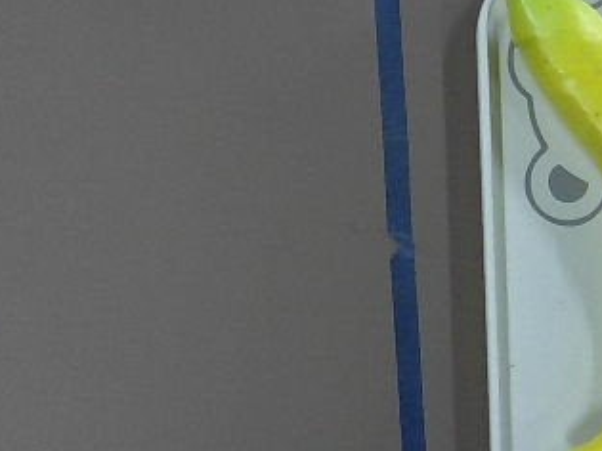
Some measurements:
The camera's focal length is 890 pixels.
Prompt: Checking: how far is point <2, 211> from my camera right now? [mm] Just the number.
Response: 349

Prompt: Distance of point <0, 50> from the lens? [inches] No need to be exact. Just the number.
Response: 14

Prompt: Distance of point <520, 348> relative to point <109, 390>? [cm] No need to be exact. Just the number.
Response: 17

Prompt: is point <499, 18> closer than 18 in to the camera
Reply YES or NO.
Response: YES

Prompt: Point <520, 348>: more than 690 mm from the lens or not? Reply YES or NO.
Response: NO

